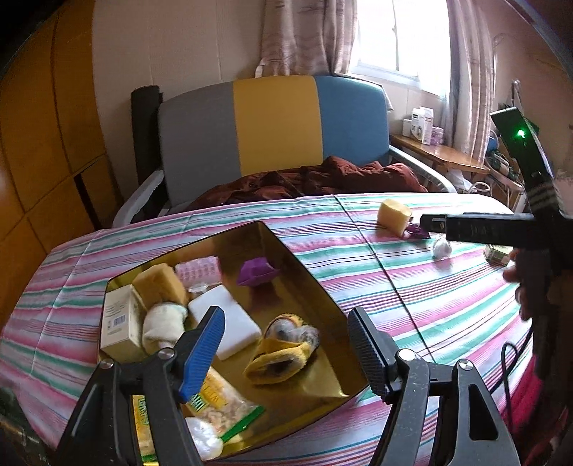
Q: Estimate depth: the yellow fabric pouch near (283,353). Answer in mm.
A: 172 millimetres
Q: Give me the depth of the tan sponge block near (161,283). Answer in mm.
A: 246 millimetres
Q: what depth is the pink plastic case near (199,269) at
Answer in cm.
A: 29.8 centimetres
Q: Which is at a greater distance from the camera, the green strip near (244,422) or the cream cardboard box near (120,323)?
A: The cream cardboard box
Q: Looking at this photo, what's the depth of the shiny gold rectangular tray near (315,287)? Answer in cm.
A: 24.8 centimetres
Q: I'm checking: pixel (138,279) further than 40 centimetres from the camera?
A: No
